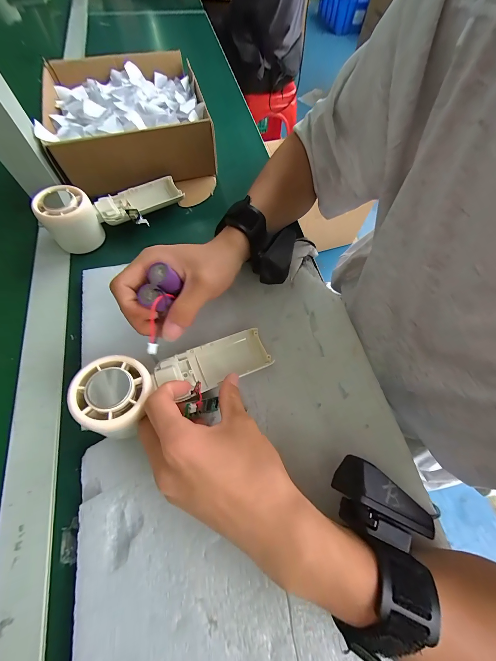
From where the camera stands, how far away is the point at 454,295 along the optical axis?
0.193m

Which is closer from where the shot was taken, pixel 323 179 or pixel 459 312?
pixel 459 312

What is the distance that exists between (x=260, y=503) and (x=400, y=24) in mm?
339

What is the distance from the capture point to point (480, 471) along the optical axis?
8.83 inches

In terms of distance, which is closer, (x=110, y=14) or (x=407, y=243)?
(x=407, y=243)

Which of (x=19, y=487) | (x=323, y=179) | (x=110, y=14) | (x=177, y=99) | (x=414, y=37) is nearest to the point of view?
(x=414, y=37)

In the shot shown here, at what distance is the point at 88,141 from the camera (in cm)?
29.9

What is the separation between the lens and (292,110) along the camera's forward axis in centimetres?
118.5

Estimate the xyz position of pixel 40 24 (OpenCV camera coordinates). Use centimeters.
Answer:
(-73.7, -108.5, 90.4)

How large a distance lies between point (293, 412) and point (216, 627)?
15.7 cm

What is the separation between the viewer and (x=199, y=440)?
15.8 centimetres

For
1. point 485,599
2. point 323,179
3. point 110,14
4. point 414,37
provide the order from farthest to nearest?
point 110,14
point 323,179
point 414,37
point 485,599

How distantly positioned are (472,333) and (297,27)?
4.462 ft

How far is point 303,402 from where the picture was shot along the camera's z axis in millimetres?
245

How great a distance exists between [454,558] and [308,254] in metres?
0.306

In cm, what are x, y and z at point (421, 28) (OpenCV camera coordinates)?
(11.8, -20.6, 17.4)

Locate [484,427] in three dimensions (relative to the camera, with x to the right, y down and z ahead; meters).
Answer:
(0.195, 0.080, 0.210)

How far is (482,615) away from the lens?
0.143 metres

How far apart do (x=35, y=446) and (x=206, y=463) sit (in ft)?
0.582

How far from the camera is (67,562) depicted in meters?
0.194

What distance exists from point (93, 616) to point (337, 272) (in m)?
0.408

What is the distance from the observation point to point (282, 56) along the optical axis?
3.160 ft
